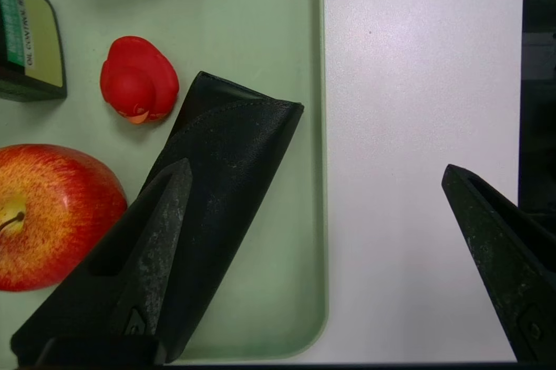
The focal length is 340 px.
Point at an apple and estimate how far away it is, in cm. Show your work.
Pixel: (31, 215)
Endpoints: (42, 144), (42, 288)
Apparent size = 288 - 144 = 144 px
Actual size ≈ 7.3 cm
Distance from the camera = focal length * actual size / apparent size = 340 * 7.3 / 144 = 17.2 cm
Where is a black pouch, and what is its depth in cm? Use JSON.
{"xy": [232, 166], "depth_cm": 19.1}
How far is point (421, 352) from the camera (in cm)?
24.5
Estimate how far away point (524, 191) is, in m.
0.35
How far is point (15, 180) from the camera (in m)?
0.16
